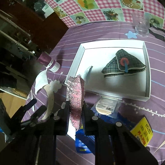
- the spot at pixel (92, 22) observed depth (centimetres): 43
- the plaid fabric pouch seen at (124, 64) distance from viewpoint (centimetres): 18
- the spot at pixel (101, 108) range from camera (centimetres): 18
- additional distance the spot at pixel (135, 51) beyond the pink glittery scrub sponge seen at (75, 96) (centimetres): 11
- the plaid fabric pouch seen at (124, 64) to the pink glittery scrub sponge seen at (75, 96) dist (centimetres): 16
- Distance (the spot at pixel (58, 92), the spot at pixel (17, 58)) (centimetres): 378
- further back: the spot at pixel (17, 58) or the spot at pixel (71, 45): spot at pixel (17, 58)
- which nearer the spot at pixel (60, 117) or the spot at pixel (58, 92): spot at pixel (60, 117)
